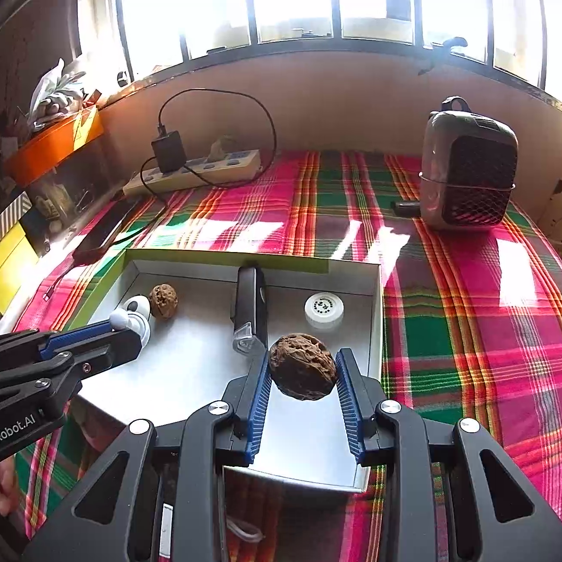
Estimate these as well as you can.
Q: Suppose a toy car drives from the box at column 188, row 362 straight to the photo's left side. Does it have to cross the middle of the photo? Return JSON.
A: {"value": "no"}
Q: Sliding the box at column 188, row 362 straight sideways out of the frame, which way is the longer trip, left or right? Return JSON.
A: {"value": "right"}
